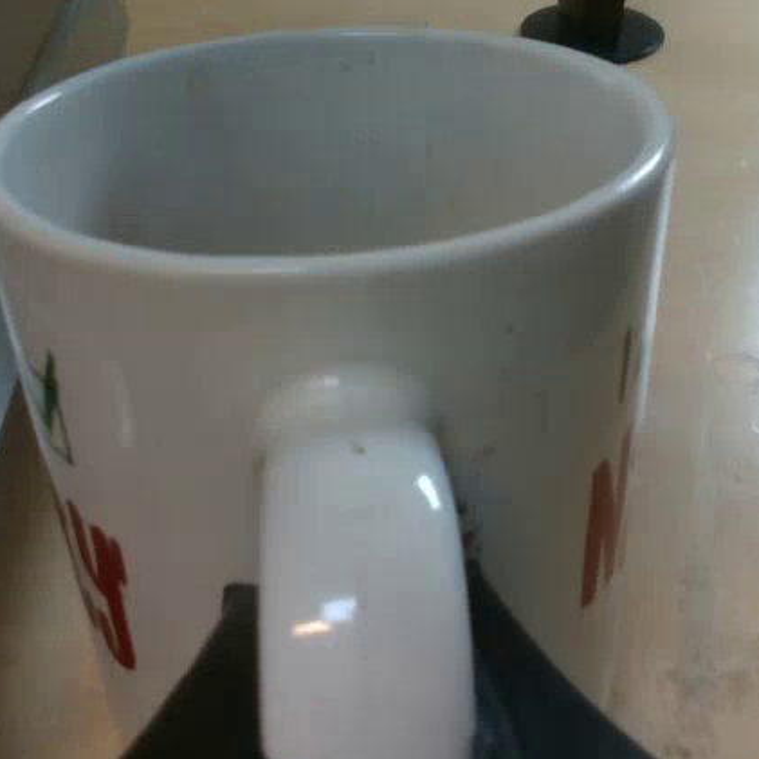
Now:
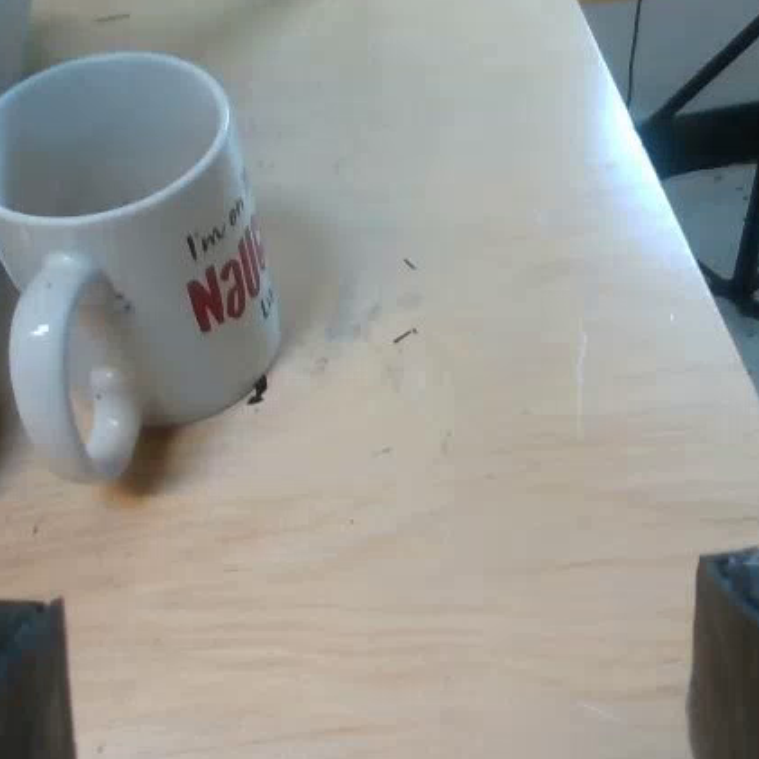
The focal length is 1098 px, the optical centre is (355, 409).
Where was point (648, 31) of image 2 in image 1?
out of view
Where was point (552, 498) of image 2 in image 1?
out of view
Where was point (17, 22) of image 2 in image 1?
[105, 54]
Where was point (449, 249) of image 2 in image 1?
out of view
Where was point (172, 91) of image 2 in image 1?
[471, 131]
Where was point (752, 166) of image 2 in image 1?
out of view
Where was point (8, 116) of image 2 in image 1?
[102, 131]
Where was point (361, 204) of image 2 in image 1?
[690, 415]
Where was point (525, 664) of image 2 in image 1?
out of view
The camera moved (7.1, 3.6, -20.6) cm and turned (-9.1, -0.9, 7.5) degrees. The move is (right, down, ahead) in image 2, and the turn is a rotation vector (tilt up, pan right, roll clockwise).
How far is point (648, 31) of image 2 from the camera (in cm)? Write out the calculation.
Same point in image 1: out of view, so can't triangulate
Depth by eye ~ 133.9 cm
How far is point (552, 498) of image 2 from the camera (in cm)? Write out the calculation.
Same point in image 1: out of view, so can't triangulate
Depth by eye ~ 34.2 cm
